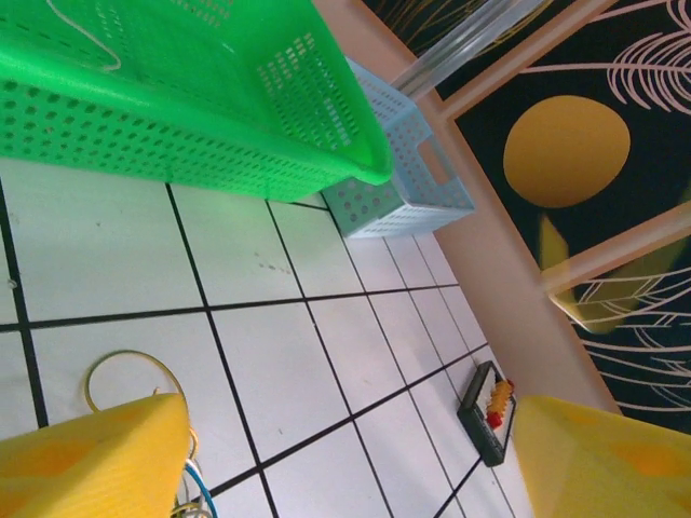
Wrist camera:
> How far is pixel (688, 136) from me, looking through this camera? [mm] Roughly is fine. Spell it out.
Five hundred eighty-three millimetres.
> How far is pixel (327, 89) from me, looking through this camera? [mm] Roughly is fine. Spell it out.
Four hundred nineteen millimetres.
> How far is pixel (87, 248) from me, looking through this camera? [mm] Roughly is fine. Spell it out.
Two hundred twenty-eight millimetres.
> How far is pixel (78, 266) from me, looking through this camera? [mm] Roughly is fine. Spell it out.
Two hundred nineteen millimetres.
